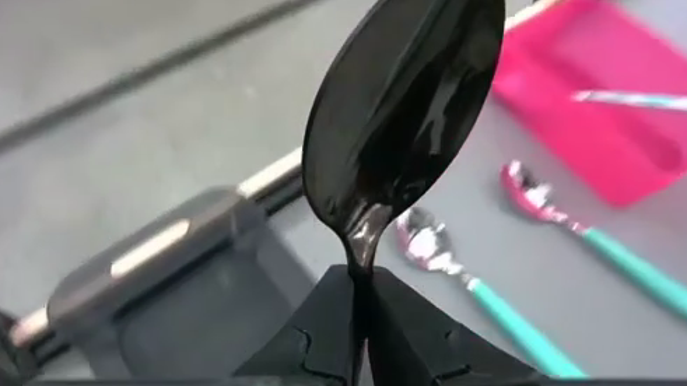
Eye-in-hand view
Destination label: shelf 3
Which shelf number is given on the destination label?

Shelf 3

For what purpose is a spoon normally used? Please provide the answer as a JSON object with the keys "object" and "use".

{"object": "spoon", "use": "eating, stirring or serving food"}

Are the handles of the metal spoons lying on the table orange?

No, they are turquoise.

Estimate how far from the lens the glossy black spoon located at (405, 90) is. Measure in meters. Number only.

0.10

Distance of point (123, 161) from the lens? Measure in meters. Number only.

1.18

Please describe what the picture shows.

A gripper is in front of a grey surface on which there are utensils with coloured handles, a bright pink container and a dark grey container.

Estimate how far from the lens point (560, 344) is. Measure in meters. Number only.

0.34

